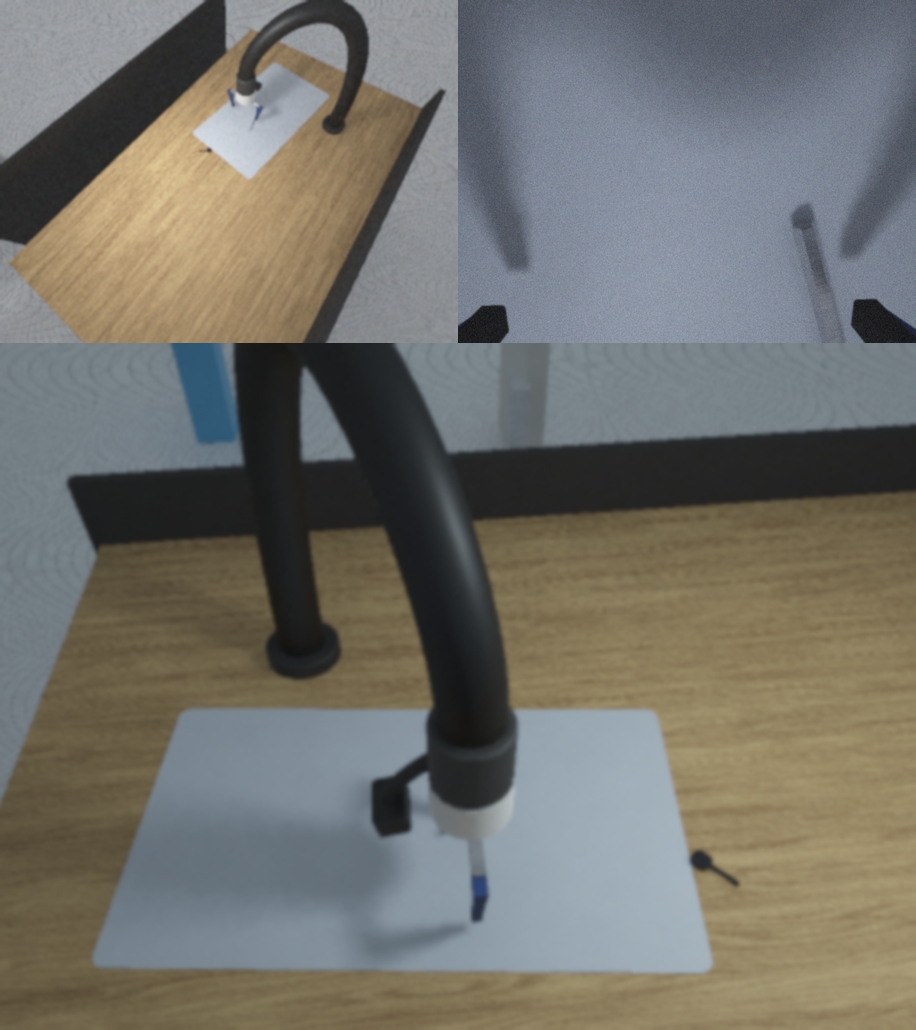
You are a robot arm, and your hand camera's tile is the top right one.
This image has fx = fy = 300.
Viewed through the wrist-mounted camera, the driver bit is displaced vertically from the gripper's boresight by 5 mm up.
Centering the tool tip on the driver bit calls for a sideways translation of 47 mm right.
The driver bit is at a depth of 105 mm.
